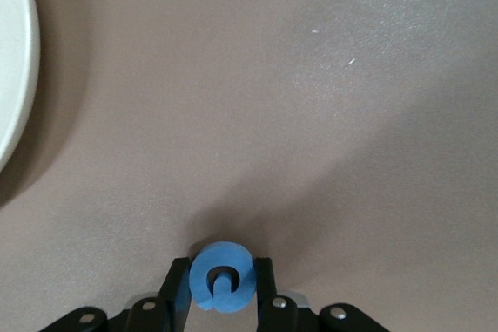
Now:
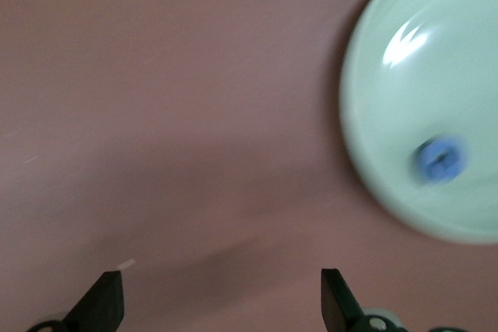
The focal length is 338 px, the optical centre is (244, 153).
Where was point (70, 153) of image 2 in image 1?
[413, 30]
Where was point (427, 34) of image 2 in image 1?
out of view
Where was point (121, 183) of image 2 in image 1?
out of view
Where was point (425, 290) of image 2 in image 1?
out of view
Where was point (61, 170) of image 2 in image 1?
[406, 60]
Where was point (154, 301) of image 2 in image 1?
out of view
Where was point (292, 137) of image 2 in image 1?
out of view
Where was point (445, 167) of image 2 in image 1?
out of view
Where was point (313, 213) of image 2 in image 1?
out of view
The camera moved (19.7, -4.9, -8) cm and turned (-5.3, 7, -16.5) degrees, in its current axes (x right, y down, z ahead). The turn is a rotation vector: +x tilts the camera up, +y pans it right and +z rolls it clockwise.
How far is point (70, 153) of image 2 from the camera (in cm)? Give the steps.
Same point in image 1: (413, 30)
Lens distortion: small
Without the rotation = (413, 30) rotated by (5.3, -7, 16.5) degrees = (400, 49)
Parallax in x = 400 - 70 = 330 px
Pixels from centre = 400 - 244 = 156 px
Depth = (focal length * move right - pixels from centre * move ahead) / parallax = (338 * 19.7 - 156 * (-8)) / 330 = (6658.6 - (-1248)) / 330 = 7906.6 / 330 = 24.0 cm
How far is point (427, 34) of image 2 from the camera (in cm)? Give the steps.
Same point in image 1: out of view, so can't triangulate
Estimated depth ~ 23.0 cm
